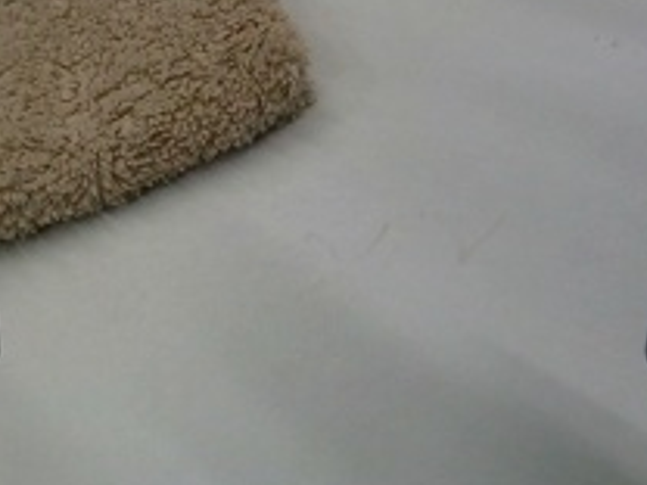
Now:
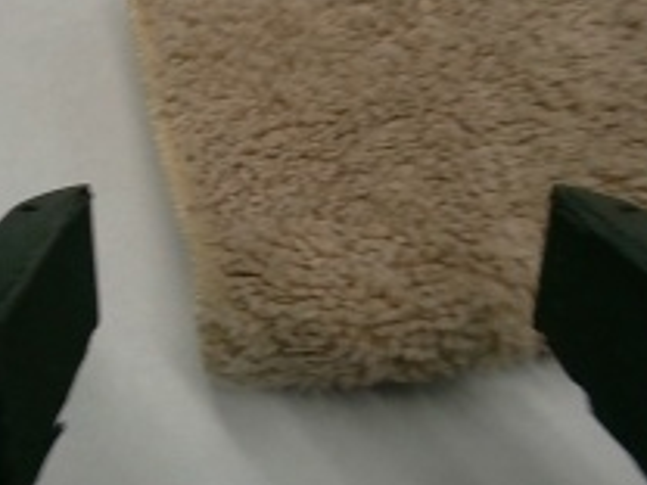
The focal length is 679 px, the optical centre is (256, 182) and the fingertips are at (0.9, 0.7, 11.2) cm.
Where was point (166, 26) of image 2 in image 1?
out of view
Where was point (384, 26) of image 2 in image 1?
[17, 12]
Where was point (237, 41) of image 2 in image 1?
out of view
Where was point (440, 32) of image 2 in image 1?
[56, 8]
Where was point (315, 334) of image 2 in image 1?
out of view
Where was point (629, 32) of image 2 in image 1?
out of view
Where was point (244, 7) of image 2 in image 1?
out of view
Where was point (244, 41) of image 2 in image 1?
out of view
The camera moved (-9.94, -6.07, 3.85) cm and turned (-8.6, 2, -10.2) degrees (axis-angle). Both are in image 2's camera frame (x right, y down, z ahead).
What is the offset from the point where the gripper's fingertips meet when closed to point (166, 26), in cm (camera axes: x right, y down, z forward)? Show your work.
In image 1: out of view, so can't triangulate
Depth by eye ≈ 16.8 cm
Right of the camera = (x - centre x) * depth / focal length = (166 - 256) * 16.8 / 679 = -2.2 cm
Down from the camera = (y - centre y) * depth / focal length = (26 - 182) * 16.8 / 679 = -3.9 cm
From the fingertips = (right, down, depth) - fingertips = (-2.2, -3.9, 16.8) - (0.9, 0.7, 11.2) = (-3.1, -4.6, 5.6) cm
Between the fingers? no
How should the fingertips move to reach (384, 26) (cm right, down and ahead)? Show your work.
In image 1: (17, 12)
Lens distortion: small
Without the rotation = (17, 12) rotated by (8.6, -2, 10.2) degrees = (22, -150)
Parallax in x = 22 - 384 = -362 px
Pixels from centre = 22 - 256 = -234 px
Depth = (focal length * move right - pixels from centre * move ahead) / parallax = (679 * (-9.94) - (-234) * 3.85) / (-362) = (-6749.26 - (-900.9)) / (-362) = -5848.36 / (-362) = 16.2 cm
Right of the camera = (x - centre x) * depth / focal length = (384 - 256) * 16.2 / 679 = 3.1 cm
Down from the camera = (y - centre y) * depth / focal length = (26 - 182) * 16.2 / 679 = -3.7 cm
From the fingertips = (right, down, depth) - fingertips = (3.1, -3.7, 16.2) - (0.9, 0.7, 11.2) = (2.2, -4.4, 5.0) cm
Between the fingers? no
